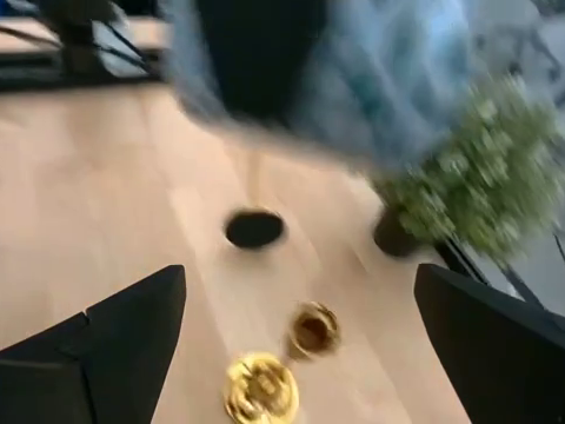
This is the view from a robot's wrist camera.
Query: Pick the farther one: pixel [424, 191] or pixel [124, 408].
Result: Pixel [424, 191]
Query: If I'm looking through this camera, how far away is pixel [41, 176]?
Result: 42.3 centimetres
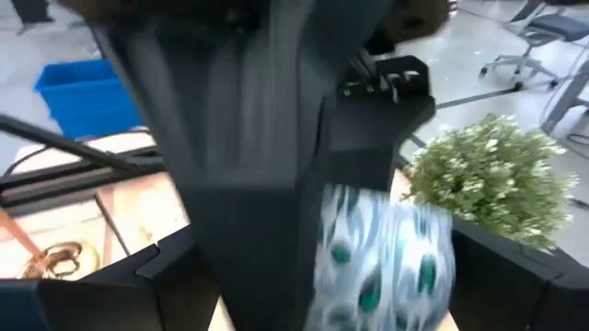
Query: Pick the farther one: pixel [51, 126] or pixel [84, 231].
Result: Pixel [51, 126]
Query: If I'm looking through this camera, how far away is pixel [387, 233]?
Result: 6.2 centimetres
